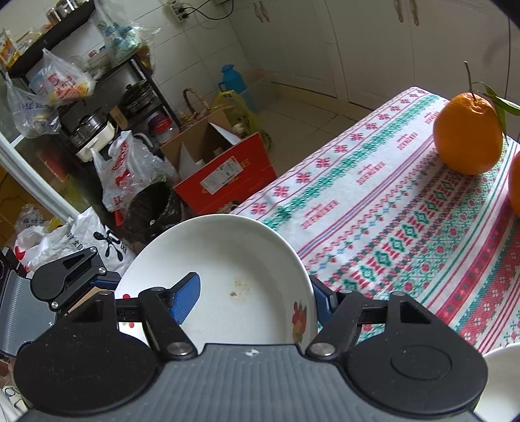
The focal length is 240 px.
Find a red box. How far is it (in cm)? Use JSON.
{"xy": [201, 140], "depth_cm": 93.5}
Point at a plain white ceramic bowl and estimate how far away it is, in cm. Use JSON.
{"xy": [255, 283], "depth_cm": 16.0}
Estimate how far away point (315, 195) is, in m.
0.221
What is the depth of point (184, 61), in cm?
127.7
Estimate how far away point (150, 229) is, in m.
0.791
